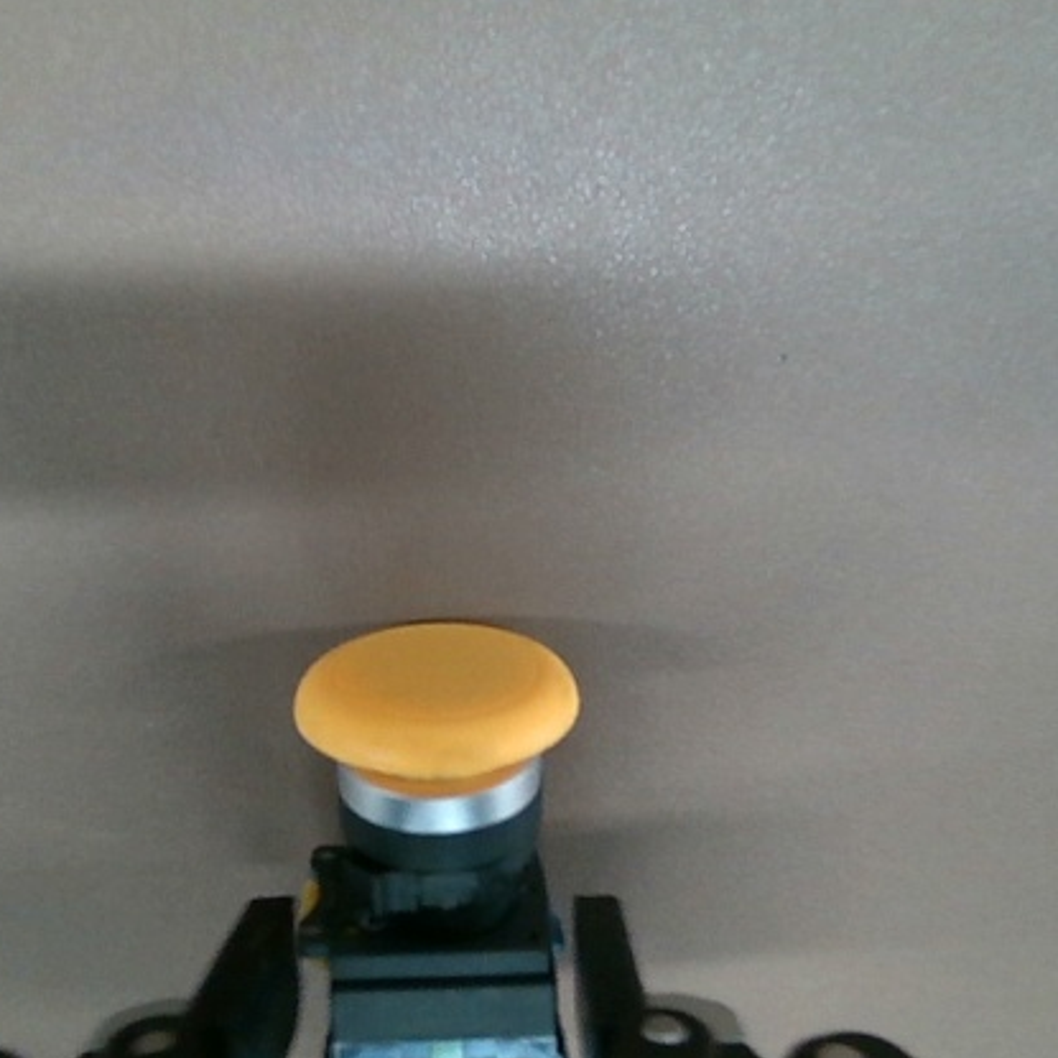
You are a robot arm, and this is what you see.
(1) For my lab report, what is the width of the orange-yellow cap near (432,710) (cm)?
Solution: 3.7
